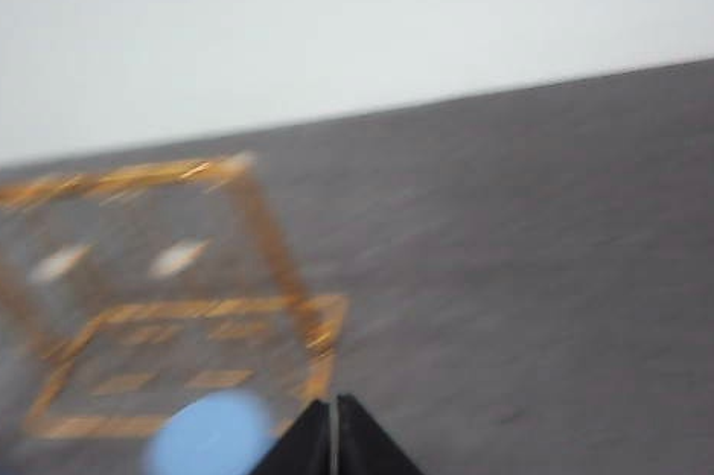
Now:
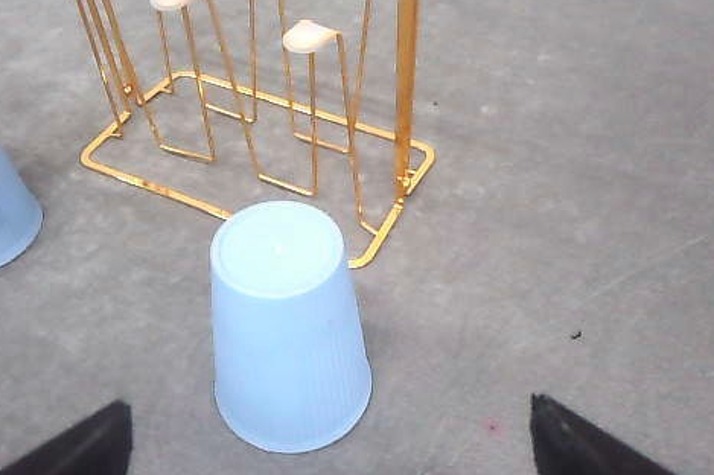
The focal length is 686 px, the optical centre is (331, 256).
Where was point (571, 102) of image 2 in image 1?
[438, 221]
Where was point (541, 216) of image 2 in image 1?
[445, 325]
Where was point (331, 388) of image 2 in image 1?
out of view
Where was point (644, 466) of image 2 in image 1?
on the gripper
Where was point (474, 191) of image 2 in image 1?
[382, 324]
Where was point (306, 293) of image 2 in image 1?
[244, 471]
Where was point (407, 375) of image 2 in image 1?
out of view
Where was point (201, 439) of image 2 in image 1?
out of view
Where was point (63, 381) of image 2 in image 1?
out of view
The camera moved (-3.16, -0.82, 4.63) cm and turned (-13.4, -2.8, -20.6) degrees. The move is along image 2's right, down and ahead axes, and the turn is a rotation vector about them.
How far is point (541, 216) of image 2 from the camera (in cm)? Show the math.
Same point in image 1: (445, 325)
Lens distortion: small
Without the rotation = (445, 325) rotated by (13.4, 2.8, 20.6) degrees = (476, 209)
Disparity in x = 476 - 541 = -65 px
Pixels from centre = 476 - 331 = 145 px
Depth = (focal length * move right - pixels from centre * move ahead) / disparity = (686 * (-3.16) - 145 * 4.63) / (-65) = (-2167.76 - 671.35) / (-65) = -2839.11 / (-65) = 43.7 cm
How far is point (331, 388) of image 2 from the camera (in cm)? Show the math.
Same point in image 1: out of view, so can't triangulate
Depth by eye: about 31.8 cm
